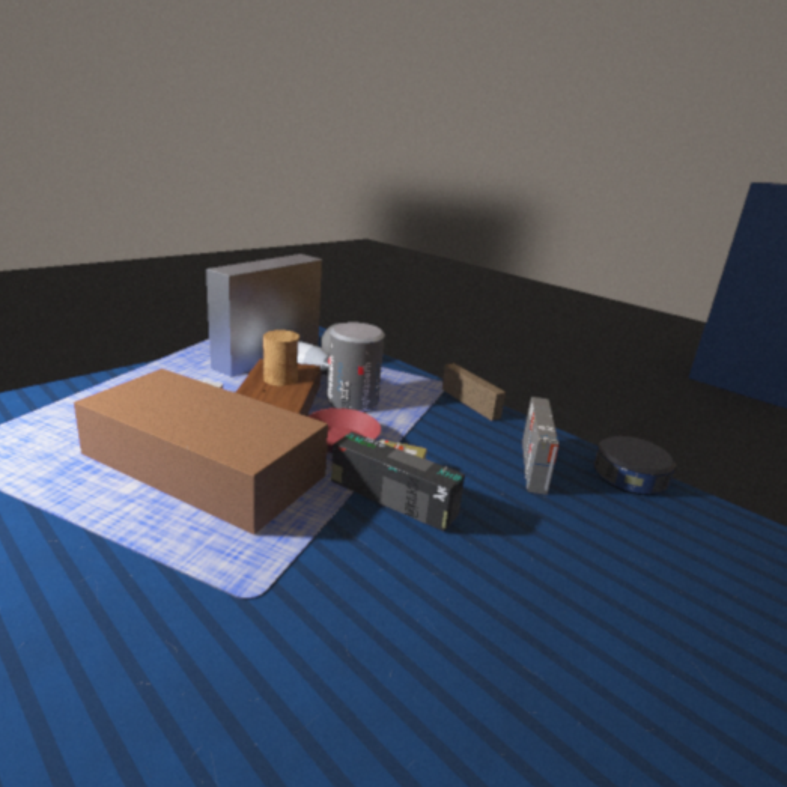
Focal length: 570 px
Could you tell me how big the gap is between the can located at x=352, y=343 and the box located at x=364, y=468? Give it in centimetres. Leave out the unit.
14
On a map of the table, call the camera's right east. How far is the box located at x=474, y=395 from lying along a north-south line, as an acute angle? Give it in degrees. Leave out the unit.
36
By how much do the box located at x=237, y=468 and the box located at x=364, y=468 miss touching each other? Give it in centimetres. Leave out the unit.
1
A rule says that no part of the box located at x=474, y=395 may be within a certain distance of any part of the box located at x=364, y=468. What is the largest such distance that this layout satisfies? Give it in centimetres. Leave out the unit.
23
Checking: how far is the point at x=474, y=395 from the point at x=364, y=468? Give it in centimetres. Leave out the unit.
28
